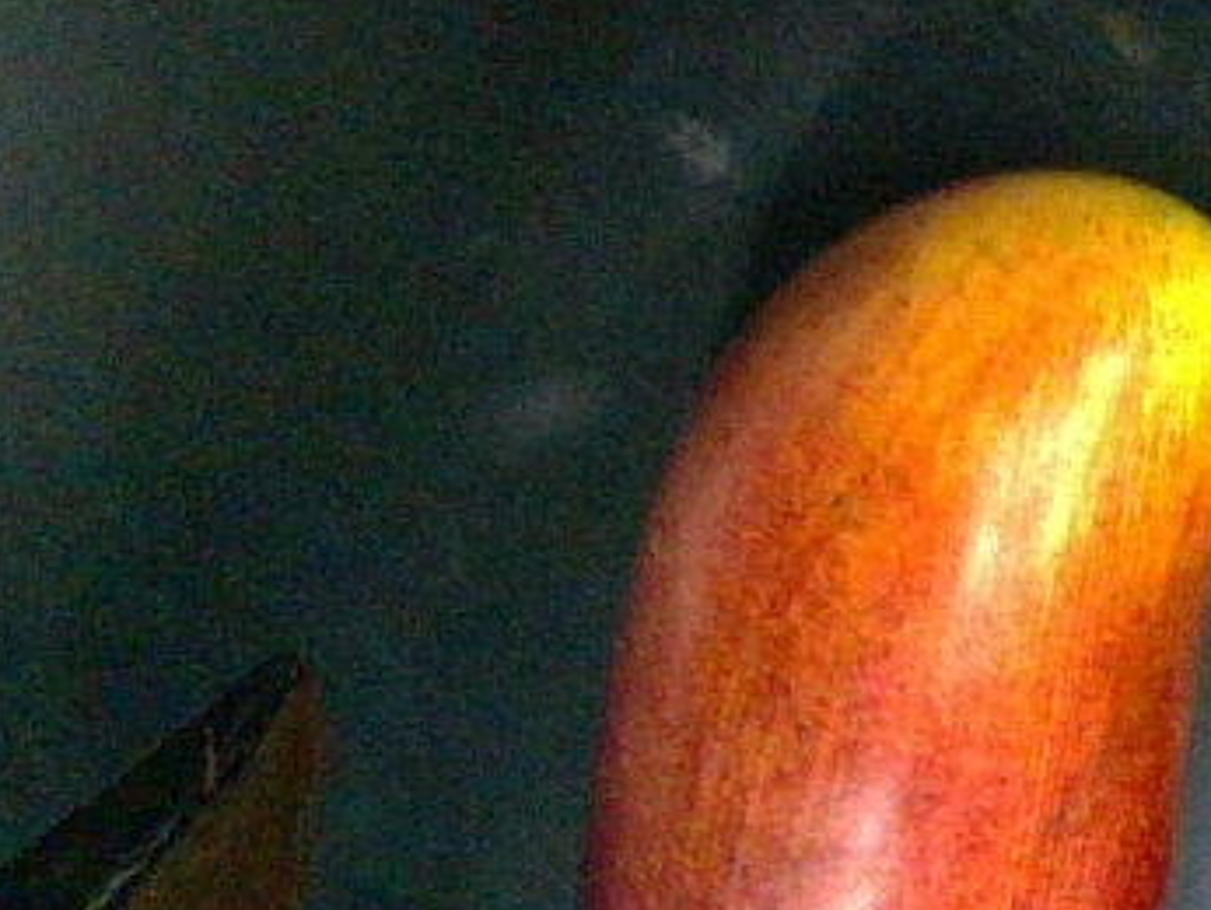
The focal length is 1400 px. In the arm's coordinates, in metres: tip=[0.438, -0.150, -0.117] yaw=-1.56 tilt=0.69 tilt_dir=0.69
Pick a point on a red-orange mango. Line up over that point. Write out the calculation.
Red-orange mango: at (915, 684)
Going straight down, the gripper lands at: (995, 658)
Error right in the image ~ -0.007 m
Error up in the image ~ -0.003 m
Image right, in the arm's axes = (cos(yaw), sin(yaw)) = (cos(-1.56), sin(-1.56)) = (0.011, -1.000)
Image up, in the arm's axes = (-sin(yaw), cos(yaw)) = (1.000, 0.011)
Move = error right * image right + error up * image up = -0.007 * (0.011, -1.000) + (-0.003) * (1.000, 0.011) = (-0.003, 0.007) m
Target = tip + move = (0.438, -0.150) + (-0.003, 0.007) = (0.435, -0.143) m
Length of the move = sqrt((-0.003)**2 + 0.007**2) = 0.008 m
Lined up before the move (within 0.02 m)? 0.008 < 0.02, so yes
